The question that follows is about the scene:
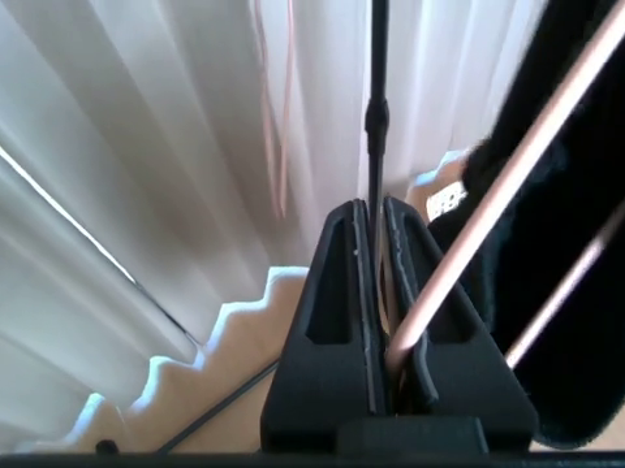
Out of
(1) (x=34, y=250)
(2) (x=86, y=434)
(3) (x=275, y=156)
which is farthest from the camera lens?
(2) (x=86, y=434)

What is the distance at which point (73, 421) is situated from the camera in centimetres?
111.8

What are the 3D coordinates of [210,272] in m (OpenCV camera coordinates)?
(-0.254, 0.095, 1.078)

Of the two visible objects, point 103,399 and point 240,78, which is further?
point 103,399

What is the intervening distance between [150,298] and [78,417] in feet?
1.480

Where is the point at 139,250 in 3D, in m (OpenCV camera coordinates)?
(-0.351, 0.032, 0.887)

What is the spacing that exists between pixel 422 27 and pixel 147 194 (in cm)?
65.6

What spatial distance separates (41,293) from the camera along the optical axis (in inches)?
31.19

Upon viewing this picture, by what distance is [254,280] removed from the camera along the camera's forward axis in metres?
1.200

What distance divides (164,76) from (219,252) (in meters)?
0.469

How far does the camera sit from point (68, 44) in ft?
1.929

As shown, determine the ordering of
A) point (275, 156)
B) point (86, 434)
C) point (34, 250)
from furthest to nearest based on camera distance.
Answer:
point (86, 434) > point (275, 156) > point (34, 250)

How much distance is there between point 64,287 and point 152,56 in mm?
462

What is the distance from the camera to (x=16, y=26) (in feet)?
1.771

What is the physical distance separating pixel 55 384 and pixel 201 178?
581 millimetres

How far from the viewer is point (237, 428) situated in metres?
1.154

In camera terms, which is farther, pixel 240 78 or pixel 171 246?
pixel 171 246

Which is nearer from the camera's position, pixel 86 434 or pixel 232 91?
pixel 232 91

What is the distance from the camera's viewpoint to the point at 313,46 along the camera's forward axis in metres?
0.782

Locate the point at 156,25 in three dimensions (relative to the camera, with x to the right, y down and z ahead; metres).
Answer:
(-0.227, -0.307, 0.630)

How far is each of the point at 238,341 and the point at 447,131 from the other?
0.870 m

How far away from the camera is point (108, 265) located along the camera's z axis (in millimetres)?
853

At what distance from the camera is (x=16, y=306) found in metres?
0.775
